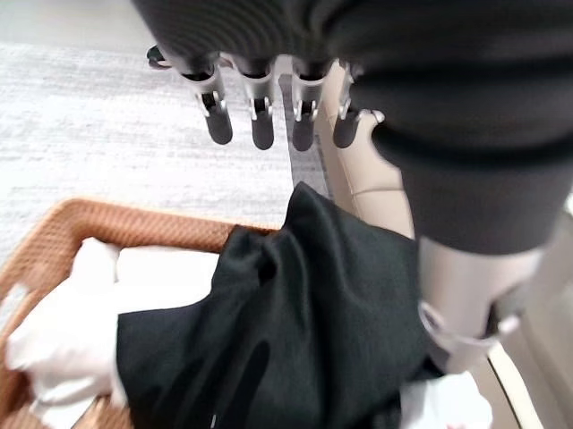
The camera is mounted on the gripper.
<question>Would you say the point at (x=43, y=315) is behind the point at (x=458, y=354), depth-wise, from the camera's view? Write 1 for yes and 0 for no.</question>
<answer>1</answer>
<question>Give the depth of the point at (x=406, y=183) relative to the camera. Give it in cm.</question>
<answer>7.4cm</answer>
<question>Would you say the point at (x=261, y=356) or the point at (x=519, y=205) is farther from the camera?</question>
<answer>The point at (x=261, y=356)</answer>
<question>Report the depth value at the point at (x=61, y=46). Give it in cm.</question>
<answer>89.9cm</answer>
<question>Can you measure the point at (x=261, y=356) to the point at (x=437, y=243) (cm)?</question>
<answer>16.5cm</answer>
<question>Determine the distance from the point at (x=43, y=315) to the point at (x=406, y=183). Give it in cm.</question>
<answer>35.3cm</answer>
